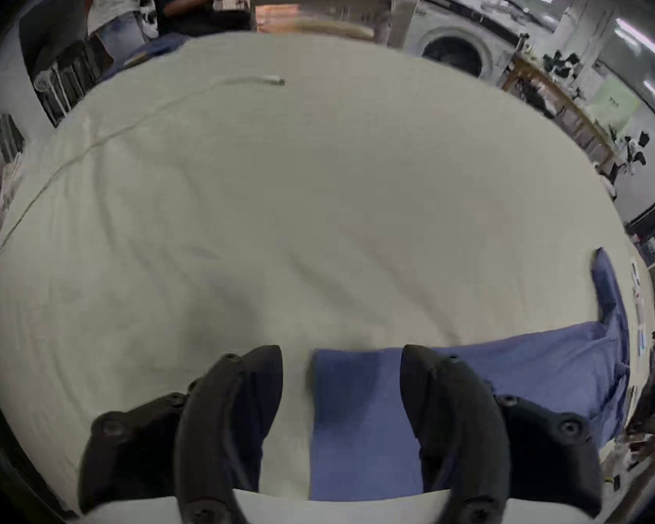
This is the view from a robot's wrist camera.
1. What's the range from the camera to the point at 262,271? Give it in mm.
Measured from the camera, the point at 262,271 is 154mm away.
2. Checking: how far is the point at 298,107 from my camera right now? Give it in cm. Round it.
In camera coordinates, the point at 298,107 has a depth of 22cm.
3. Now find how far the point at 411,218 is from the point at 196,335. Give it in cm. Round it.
Straight-line distance, the point at 196,335 to the point at 411,218: 20cm.
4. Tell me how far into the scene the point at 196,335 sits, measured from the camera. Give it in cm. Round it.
From the viewpoint of this photo, the point at 196,335 is 13cm away.
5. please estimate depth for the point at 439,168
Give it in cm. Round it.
Along the camera's viewing axis, the point at 439,168 is 21cm out.
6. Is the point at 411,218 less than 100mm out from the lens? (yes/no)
no
